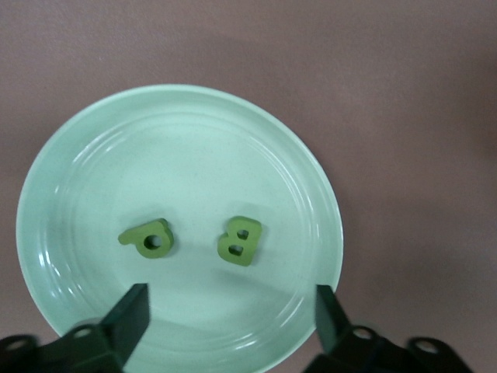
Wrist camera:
gripper-closest of the small green letter at x=237, y=245 and the green plate at x=190, y=158 ... the small green letter
